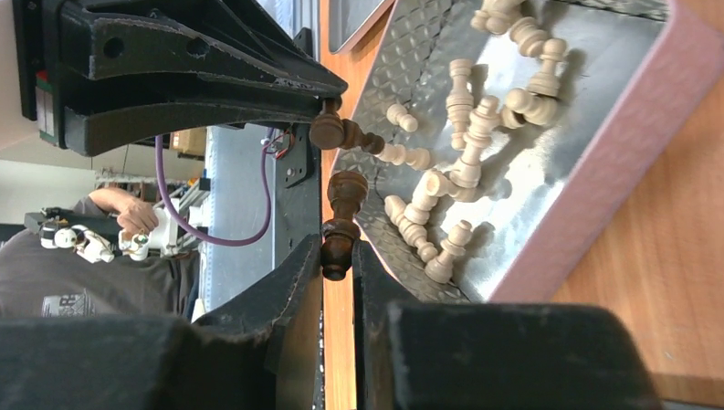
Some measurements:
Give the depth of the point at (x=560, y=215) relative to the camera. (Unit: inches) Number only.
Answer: 6.4
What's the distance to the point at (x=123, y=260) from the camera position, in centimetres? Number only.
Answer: 100.0
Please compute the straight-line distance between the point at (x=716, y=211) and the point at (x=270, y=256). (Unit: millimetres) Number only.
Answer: 463
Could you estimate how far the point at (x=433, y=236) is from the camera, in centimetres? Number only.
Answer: 27.8
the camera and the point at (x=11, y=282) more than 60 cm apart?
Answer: Yes.
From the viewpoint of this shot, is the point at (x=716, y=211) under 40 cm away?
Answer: Yes.
